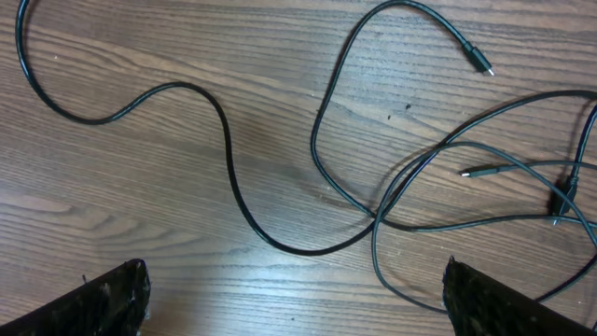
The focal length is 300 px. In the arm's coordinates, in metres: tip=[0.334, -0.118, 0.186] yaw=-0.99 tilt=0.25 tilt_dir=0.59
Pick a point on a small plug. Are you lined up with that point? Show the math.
Small plug: pixel (476, 56)
Spot straight below the gripper: (299, 163)
Gap right in the picture ≈ 0.149 m
Gap up in the picture ≈ 0.096 m
Picture right, in the arm's axes = (cos(yaw), sin(yaw)) = (cos(-0.99), sin(-0.99)) = (0.549, -0.836)
Picture up, in the arm's axes = (-sin(yaw), cos(yaw)) = (0.836, 0.549)
Move = gap right × picture right + gap up × picture up = 0.149 × (0.549, -0.836) + 0.096 × (0.836, 0.549) = (0.162, -0.072) m
New position = tip + move = (0.334, -0.118) + (0.162, -0.072) = (0.496, -0.190) m
Length of the move = √(0.162² + (-0.072)²) = 0.177 m
Lined up (within 0.02 m)? 0.177 ≥ 0.02, so no
